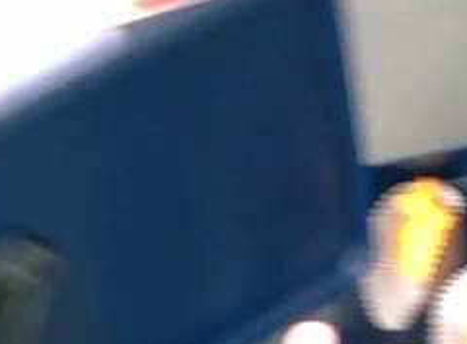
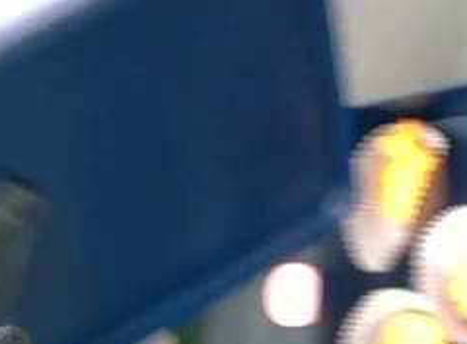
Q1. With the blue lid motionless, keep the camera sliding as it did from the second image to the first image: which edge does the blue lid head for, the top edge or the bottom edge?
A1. the bottom edge

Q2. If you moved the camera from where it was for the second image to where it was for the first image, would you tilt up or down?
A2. up

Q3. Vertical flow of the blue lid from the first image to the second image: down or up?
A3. up

